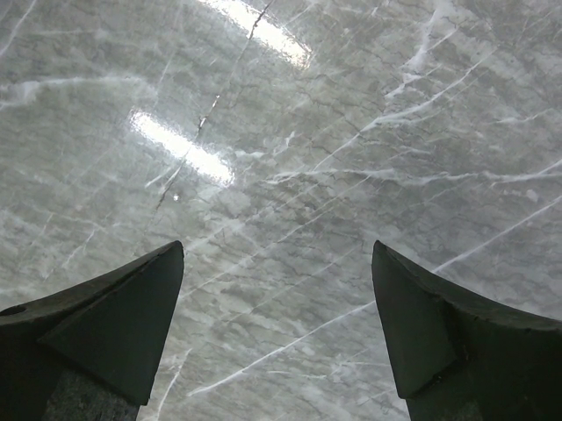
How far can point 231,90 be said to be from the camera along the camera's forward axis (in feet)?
0.707

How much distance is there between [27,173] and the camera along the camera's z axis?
0.816 ft

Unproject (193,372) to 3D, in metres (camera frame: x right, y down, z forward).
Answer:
(-0.078, 0.135, 0.283)

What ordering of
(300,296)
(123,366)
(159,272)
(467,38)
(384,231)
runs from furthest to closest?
(300,296), (384,231), (467,38), (159,272), (123,366)

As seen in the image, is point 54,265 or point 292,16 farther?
point 54,265

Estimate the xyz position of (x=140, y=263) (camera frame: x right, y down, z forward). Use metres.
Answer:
(-0.051, 0.019, 0.118)

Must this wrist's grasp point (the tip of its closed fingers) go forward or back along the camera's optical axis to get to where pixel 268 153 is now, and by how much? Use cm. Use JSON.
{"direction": "forward", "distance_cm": 7.5}

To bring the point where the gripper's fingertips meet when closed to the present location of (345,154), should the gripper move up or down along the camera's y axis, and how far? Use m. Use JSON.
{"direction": "up", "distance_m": 0.053}

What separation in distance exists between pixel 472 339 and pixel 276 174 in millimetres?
173

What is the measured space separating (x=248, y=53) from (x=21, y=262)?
0.243m

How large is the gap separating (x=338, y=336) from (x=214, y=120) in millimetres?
178

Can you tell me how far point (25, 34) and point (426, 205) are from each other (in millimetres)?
281

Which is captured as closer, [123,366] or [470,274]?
[123,366]

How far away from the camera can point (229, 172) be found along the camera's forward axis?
0.231 m

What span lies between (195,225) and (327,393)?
169mm

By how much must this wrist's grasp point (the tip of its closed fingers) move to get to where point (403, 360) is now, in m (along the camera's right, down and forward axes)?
(0.042, 0.030, -0.040)

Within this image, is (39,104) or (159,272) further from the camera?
(39,104)

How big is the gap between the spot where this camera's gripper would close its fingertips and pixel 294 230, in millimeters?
88

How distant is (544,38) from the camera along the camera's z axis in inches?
7.40

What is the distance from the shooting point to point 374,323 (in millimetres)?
250

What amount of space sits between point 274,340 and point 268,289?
0.145 feet

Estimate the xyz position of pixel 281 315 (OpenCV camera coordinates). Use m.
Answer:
(-0.005, 0.080, 0.258)

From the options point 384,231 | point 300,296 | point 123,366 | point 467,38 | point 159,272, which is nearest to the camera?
point 123,366

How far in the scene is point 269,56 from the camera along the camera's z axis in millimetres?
207

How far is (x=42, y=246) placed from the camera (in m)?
0.266

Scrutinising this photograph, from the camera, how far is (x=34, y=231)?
0.861 ft

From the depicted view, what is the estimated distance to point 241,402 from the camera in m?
0.286
